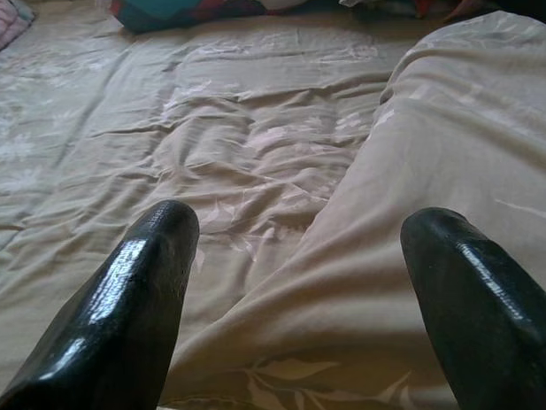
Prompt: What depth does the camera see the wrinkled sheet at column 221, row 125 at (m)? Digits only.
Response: 0.573

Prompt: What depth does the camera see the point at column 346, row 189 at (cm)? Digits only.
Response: 30.2

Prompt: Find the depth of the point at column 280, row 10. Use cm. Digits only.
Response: 92.6

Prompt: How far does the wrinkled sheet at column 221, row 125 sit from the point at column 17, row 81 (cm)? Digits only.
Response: 51.8

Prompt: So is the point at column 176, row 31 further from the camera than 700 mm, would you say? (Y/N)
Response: Y

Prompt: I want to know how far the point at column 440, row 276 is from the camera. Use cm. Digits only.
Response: 8.3

